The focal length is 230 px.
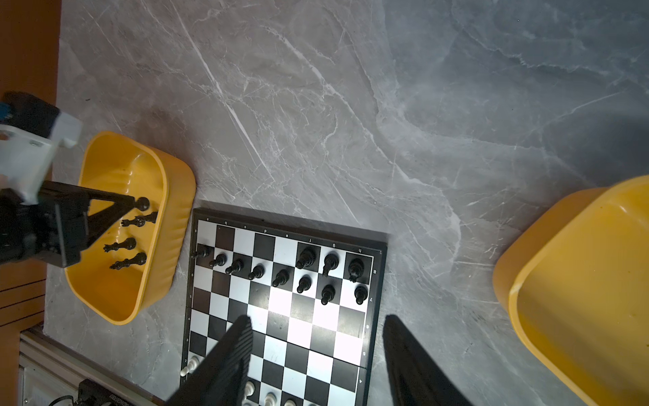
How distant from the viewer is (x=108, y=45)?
40.6 centimetres

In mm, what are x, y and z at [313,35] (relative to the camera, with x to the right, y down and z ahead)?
(-5, -199, 300)

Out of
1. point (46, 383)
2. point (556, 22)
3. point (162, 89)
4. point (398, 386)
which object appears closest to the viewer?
point (398, 386)

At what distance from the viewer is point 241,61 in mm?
331

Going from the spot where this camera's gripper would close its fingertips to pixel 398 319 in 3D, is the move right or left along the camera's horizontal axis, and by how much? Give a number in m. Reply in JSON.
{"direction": "right", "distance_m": 0.032}

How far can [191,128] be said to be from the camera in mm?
359

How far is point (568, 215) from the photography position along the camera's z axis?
18.8 cm

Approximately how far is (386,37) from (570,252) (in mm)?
291

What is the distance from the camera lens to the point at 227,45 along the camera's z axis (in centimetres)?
33.7

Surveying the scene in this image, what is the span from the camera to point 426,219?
0.876 ft

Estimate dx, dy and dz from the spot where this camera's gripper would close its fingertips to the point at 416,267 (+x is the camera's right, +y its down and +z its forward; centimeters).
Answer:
(11.9, 2.9, 17.7)

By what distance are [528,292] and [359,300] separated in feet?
0.575

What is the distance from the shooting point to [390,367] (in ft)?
0.284

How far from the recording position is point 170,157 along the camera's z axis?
0.329 meters

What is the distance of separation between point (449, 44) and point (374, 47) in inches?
3.24

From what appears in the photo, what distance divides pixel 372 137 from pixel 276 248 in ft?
0.598

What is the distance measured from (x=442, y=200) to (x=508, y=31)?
178 mm

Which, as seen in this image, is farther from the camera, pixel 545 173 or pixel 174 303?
pixel 174 303

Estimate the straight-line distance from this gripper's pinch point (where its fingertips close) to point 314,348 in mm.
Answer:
239

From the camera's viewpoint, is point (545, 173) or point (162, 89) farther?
point (162, 89)

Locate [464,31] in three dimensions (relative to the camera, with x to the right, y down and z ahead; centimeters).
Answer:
(16.3, -17.0, 25.1)

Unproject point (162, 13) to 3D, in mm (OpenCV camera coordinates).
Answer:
(-252, -279, 370)

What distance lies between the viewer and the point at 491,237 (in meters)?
0.249

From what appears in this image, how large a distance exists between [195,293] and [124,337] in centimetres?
20.9

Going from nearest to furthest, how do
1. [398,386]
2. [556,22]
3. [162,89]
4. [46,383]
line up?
1. [398,386]
2. [556,22]
3. [162,89]
4. [46,383]

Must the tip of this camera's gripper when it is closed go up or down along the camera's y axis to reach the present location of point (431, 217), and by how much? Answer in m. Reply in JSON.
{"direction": "up", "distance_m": 0.028}
